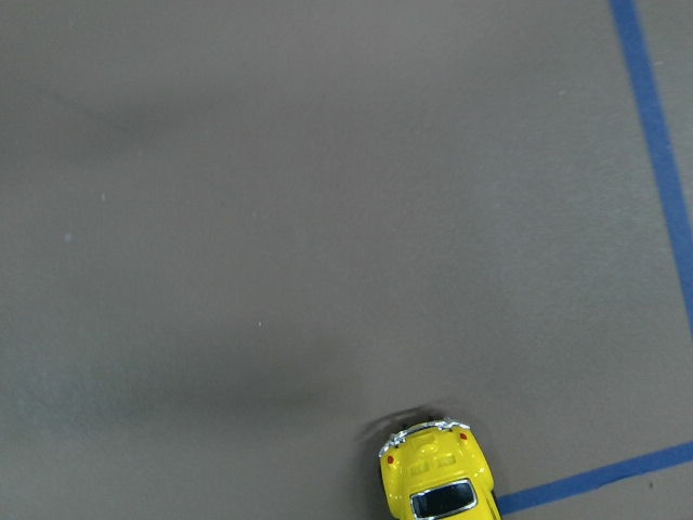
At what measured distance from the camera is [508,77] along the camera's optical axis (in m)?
0.211

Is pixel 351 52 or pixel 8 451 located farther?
pixel 8 451

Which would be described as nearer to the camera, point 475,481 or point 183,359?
point 475,481

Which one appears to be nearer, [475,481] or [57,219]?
[475,481]

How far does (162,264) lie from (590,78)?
0.200 m

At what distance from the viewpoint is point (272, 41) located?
0.695 feet

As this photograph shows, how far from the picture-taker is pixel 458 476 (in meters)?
0.201

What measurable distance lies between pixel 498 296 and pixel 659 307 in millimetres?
75

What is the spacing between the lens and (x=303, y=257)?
218 millimetres

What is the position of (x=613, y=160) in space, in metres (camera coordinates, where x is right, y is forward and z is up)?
(0.114, 0.214, 0.042)

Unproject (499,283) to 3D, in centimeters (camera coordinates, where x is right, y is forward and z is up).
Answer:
(6.8, 22.1, -1.1)

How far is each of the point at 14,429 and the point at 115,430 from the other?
0.160ft

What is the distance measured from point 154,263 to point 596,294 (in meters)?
0.197

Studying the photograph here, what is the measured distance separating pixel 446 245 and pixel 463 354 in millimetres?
51

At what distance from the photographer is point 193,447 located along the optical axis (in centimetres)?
23.5

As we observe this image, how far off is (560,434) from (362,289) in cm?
11.7

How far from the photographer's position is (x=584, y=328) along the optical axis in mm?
227

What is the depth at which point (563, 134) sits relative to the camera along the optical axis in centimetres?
21.1

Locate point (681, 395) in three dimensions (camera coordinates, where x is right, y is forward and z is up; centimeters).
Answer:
(15.5, 23.0, -6.4)

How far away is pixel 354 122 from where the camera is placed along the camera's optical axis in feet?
0.691

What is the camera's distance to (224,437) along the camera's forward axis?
23.2 centimetres
